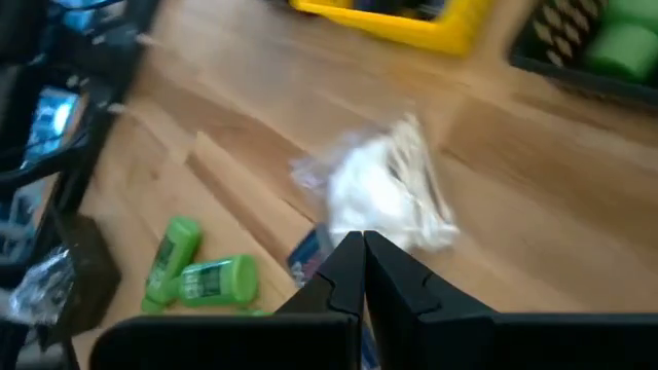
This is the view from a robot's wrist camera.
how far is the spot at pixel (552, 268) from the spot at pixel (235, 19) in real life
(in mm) 358 mm
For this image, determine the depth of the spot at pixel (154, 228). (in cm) 38.0 cm
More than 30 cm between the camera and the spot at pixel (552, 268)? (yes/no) no
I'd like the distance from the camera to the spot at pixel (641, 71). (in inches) 5.5 in
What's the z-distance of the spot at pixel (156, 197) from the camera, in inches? 15.3 in
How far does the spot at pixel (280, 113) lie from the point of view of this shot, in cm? 28.8 cm
